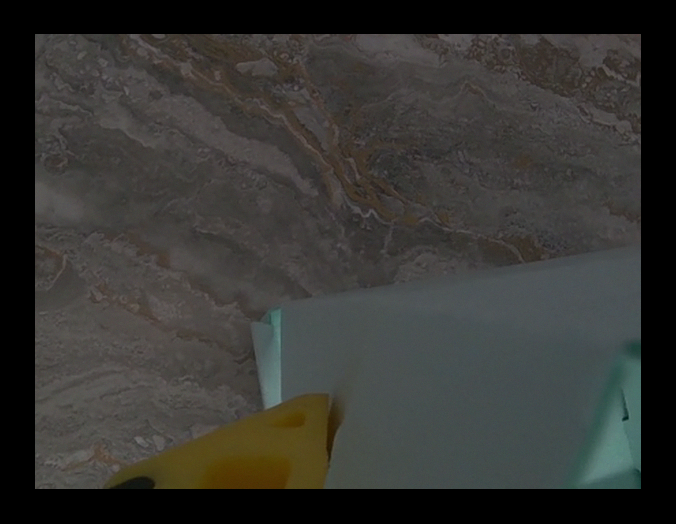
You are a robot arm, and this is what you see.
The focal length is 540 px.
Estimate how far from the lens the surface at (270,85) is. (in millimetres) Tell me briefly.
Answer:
216 mm.
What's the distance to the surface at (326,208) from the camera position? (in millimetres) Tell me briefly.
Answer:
214 mm or so.
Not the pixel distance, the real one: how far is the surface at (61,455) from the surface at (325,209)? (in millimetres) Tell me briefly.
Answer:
I get 126 mm.
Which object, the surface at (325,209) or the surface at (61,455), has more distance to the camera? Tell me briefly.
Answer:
The surface at (325,209) is further away.
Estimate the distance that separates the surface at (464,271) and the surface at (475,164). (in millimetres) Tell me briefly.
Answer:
Approximately 48 mm.
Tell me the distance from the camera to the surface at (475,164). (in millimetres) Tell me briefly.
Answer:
It's roughly 233 mm from the lens.
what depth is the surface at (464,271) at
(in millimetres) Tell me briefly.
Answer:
The camera is 224 mm from the surface at (464,271).
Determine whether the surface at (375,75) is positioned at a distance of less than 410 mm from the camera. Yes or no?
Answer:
Yes.
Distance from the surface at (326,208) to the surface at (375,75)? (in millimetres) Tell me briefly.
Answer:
65 mm or so.
